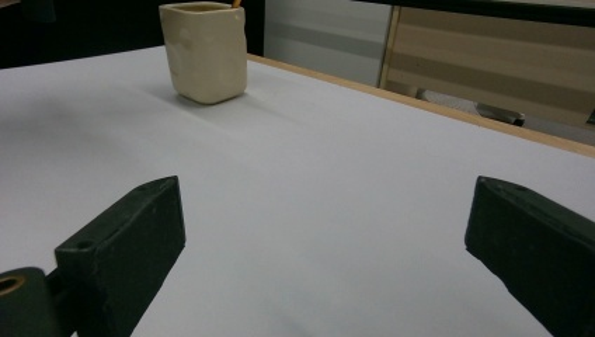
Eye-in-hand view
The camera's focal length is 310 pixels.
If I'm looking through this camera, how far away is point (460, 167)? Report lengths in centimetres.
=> approx. 28.6 cm
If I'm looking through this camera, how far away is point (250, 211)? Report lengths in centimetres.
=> approx. 22.3 cm
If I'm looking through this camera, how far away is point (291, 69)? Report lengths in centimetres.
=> approx. 59.3 cm
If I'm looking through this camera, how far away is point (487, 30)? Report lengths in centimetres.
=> approx. 115.5 cm
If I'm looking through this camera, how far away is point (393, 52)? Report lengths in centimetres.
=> approx. 142.9 cm
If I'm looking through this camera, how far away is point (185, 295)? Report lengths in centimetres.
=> approx. 16.4 cm
